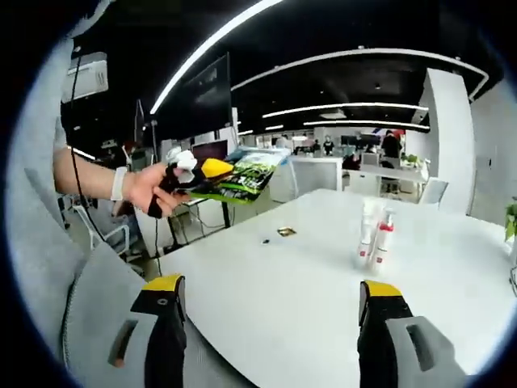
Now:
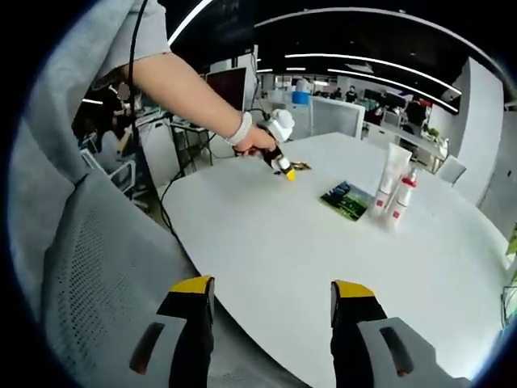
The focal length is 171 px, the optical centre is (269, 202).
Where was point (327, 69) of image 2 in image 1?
[303, 123]
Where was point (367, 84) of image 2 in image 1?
[342, 130]
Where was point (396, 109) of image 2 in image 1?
[372, 148]
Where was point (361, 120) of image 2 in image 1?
[340, 171]
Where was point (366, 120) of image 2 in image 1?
[346, 168]
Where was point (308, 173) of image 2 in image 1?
[294, 237]
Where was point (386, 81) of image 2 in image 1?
[359, 122]
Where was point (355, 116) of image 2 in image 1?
[334, 169]
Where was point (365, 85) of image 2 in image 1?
[340, 131]
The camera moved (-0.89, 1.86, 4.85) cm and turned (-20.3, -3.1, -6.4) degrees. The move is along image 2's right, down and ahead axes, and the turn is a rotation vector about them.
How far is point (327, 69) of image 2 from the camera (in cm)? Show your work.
In image 1: (303, 123)
Lens distortion: too large to triangulate
Depth by eye ≈ 382.7 cm
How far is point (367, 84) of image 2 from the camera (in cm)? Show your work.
In image 1: (342, 130)
Lens distortion: too large to triangulate
Depth by eye ≈ 358.6 cm
